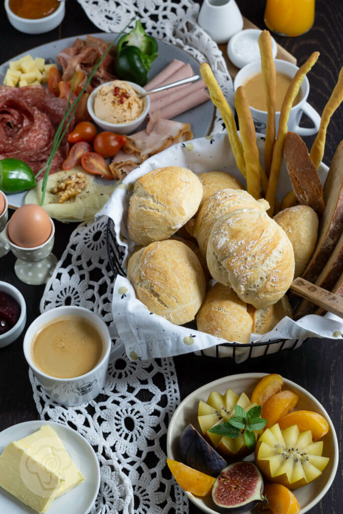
<question>To pick up the star-cut kiwi seen at (290, 456), how wide is it across?</question>
<answer>About 2.0 inches</answer>
<question>Would you mind estimating how wide the floured bread roll seen at (251, 256) is?</question>
<answer>About 3.6 inches</answer>
<question>How long does the long breadstick seen at (283, 129) measure from end to end?</question>
<answer>About 6.7 inches</answer>
<question>Check whether the cappuccino cup seen at (294, 109) measures more than 2 inches from side to side. Write 1 for yes and 0 for no.</question>
<answer>1</answer>
<question>Can I get the width of the white coffee mug seen at (82, 382)?</question>
<answer>About 3.2 inches</answer>
